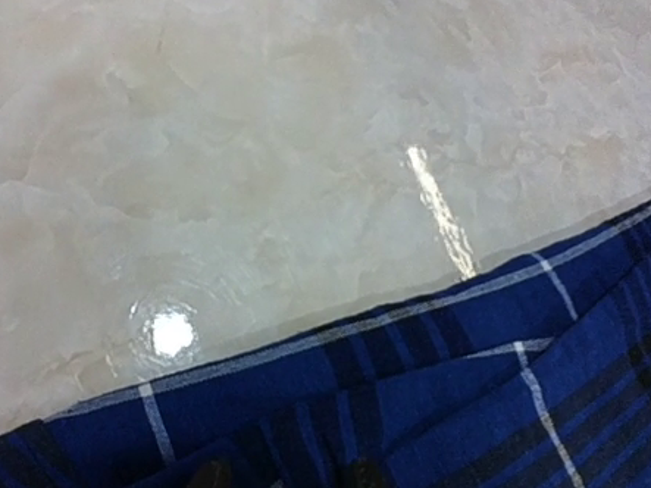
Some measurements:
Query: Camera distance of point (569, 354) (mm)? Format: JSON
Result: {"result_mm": 133}
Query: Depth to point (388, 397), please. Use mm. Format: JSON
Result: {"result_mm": 117}
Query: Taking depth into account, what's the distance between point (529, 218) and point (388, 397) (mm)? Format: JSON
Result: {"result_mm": 95}
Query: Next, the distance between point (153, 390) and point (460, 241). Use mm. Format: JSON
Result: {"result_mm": 106}
